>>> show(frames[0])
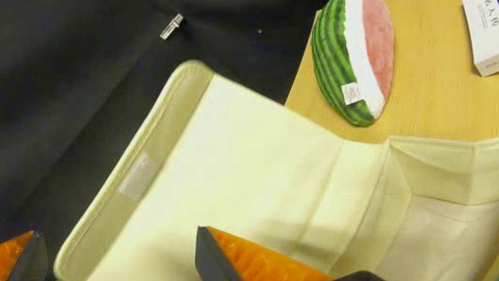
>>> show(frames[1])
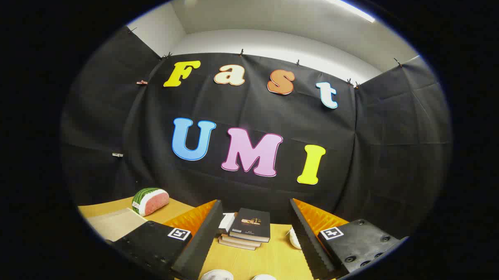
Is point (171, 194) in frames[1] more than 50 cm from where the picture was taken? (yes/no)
Yes
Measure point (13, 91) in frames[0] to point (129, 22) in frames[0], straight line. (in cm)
41.6 cm
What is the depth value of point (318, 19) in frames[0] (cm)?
57.8 cm
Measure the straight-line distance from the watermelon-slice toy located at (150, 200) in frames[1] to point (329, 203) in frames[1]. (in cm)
115.1 cm
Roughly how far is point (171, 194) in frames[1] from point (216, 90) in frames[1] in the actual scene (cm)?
91.0 cm
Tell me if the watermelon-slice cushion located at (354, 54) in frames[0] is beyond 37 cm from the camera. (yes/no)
Yes
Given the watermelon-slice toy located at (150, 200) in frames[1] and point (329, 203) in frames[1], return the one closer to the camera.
The watermelon-slice toy located at (150, 200) in frames[1]
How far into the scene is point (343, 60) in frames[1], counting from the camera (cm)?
101.6 cm
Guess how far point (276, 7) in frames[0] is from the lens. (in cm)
80.9 cm
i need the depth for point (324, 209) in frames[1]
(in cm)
77.0 cm
